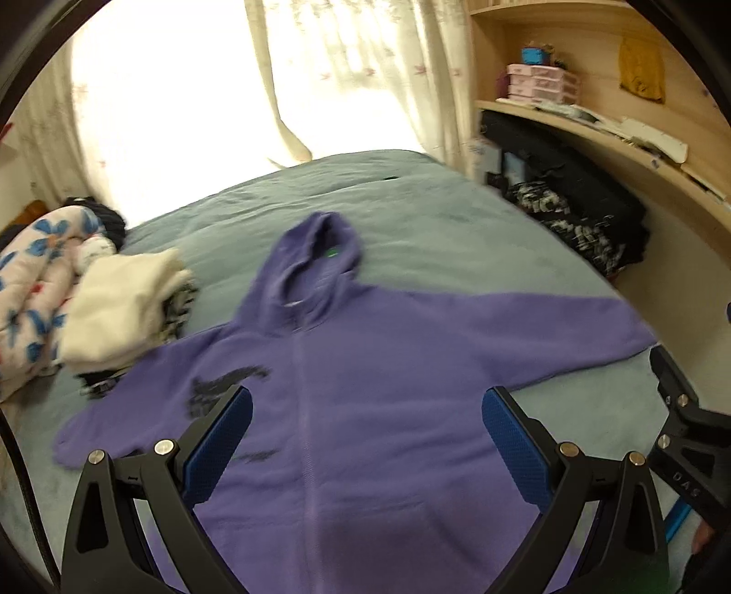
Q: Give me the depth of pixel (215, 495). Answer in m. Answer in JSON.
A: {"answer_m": 0.250}
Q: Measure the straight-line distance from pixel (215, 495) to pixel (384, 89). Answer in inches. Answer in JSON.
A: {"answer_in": 55.8}
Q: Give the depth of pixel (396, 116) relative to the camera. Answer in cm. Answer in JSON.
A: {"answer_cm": 104.7}
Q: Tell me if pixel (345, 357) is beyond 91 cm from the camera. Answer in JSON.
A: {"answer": false}
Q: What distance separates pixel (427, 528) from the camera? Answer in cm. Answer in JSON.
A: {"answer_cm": 21.5}
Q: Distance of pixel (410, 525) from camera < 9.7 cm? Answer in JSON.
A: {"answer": false}
